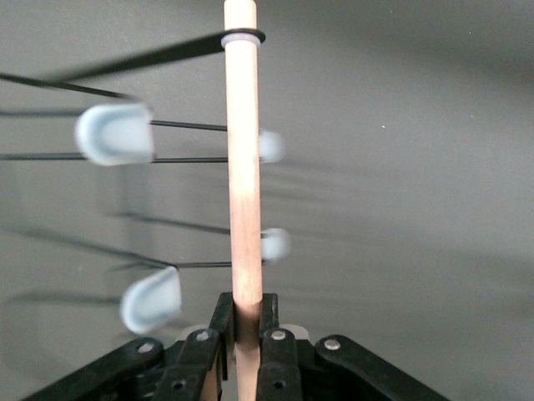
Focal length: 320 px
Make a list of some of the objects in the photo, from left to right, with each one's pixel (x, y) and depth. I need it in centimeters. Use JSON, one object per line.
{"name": "black rubber band", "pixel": [36, 156], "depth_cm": 45.4}
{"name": "black rubber band", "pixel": [37, 83], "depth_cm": 43.5}
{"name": "white plastic hook", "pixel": [106, 134], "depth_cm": 14.7}
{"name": "white plastic hook", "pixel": [149, 303], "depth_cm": 15.6}
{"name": "black rubber band", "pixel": [161, 60], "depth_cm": 43.6}

